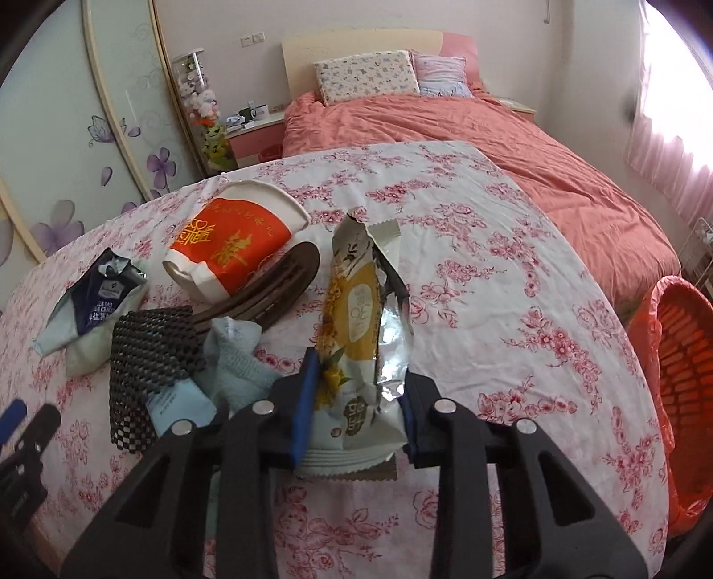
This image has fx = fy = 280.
What is the Euclidean distance between the spot at pixel (462, 206) and the torn snack wrapper at (356, 321) (mm)? Digits only. -> 157
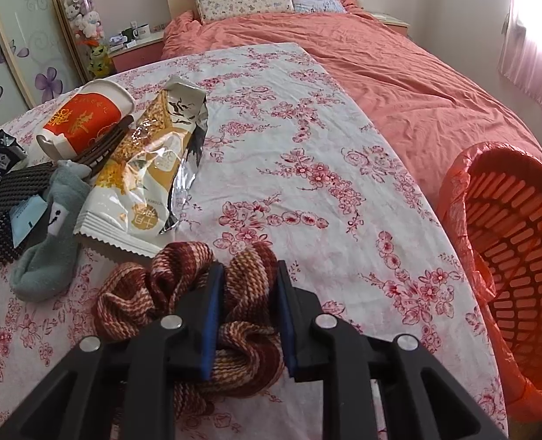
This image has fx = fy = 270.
What is the Euclidean distance between the snack bag at (146, 167) and the scrunchie at (251, 289) (mm)? Digits only. -> 95
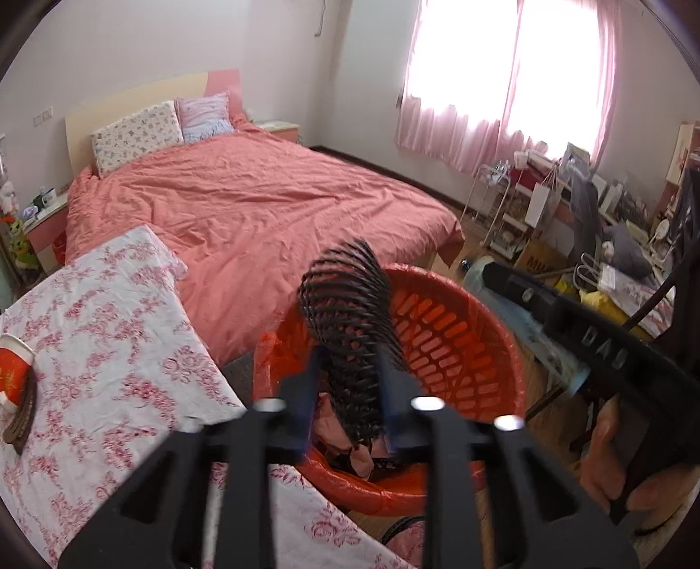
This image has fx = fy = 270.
What is the Euclidean distance between the salmon cover at (261, 197) and the spot at pixel (482, 248) (mm)? Digits only. -> 1589
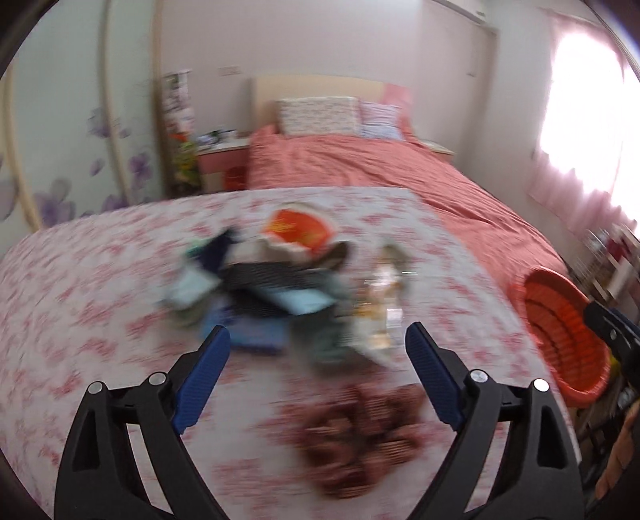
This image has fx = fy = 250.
What is the Euclidean distance between the red-and-white paper cup at (298, 230) and the spot at pixel (457, 206) (mm)? Digits only. -> 1072
